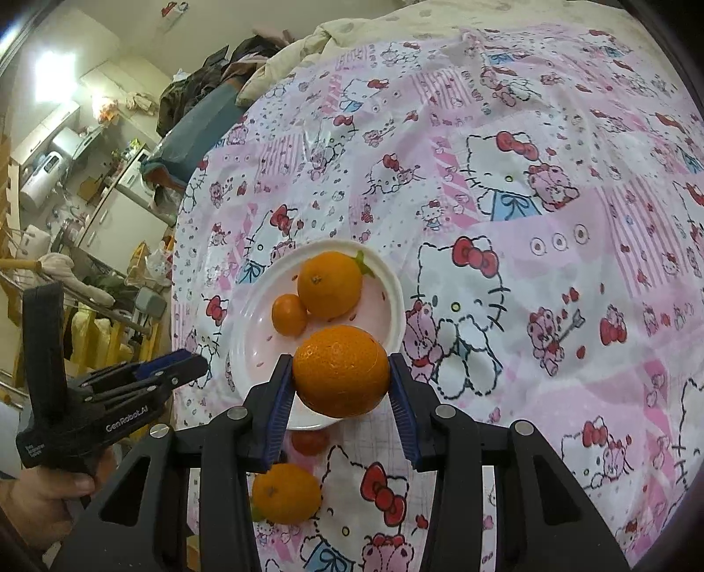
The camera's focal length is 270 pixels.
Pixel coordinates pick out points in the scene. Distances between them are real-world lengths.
Now find how far the spot at 192,119 is from the spot at 312,172.
=> distance from the spot at 312,172 to the spot at 192,119 is roughly 0.384 m
Checking: how far is the spot at 444,261 from the spot at 194,307?
=> The Euclidean distance from the spot at 444,261 to the spot at 194,307 measures 0.362 m.
Does the spot at 192,119 lie farther from the camera than the spot at 194,307?
=> Yes.
Along the viewing direction, how far away is the spot at 298,69?
=> The range from the camera to the spot at 298,69 is 0.550 m.
how far away is the spot at 312,172 from the camera in this shot
=> The camera depth at the spot at 312,172 is 0.406 m.
